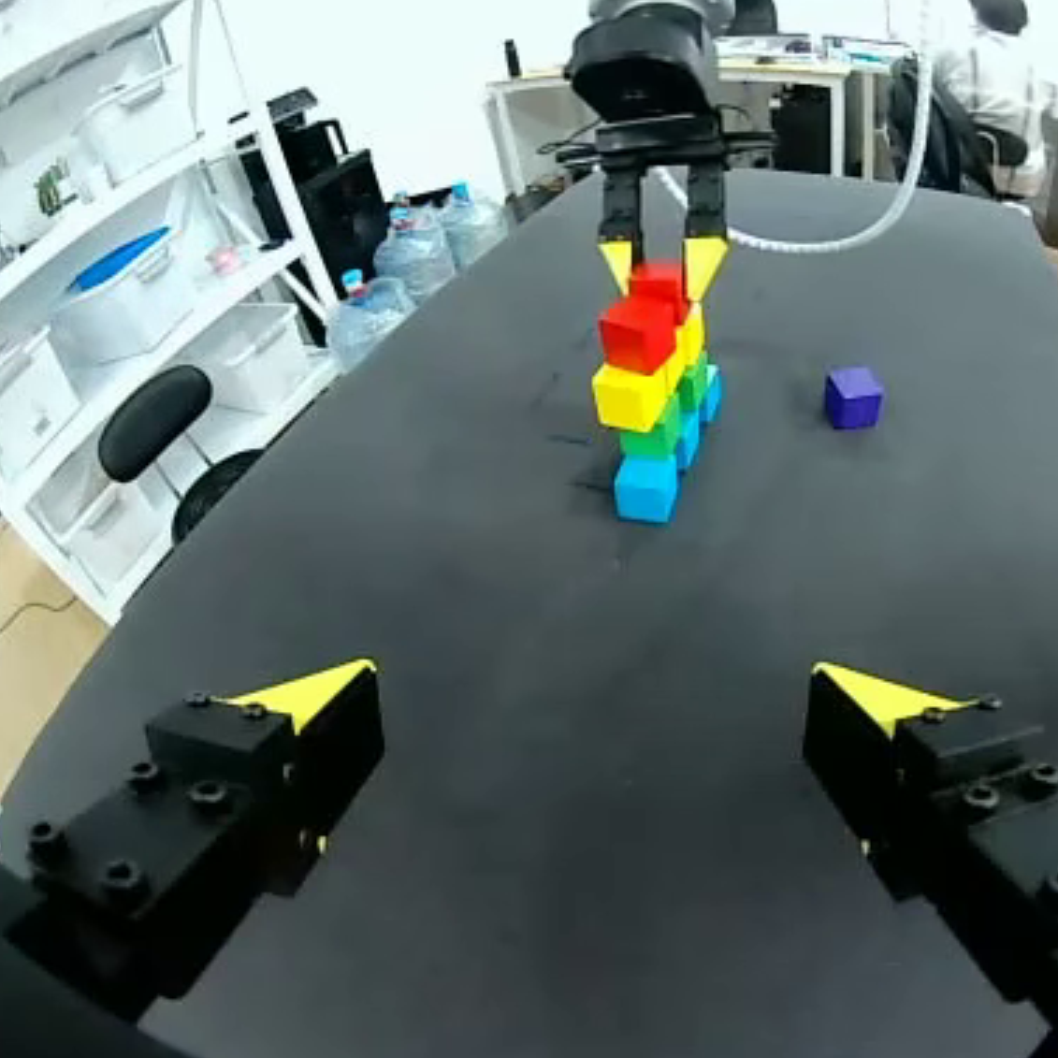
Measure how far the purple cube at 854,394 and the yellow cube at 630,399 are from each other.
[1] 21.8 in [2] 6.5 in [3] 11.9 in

2

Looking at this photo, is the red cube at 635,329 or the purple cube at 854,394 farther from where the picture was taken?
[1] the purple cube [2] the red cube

1

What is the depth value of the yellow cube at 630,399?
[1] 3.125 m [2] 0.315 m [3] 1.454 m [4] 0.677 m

2

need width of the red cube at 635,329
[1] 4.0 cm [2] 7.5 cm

1

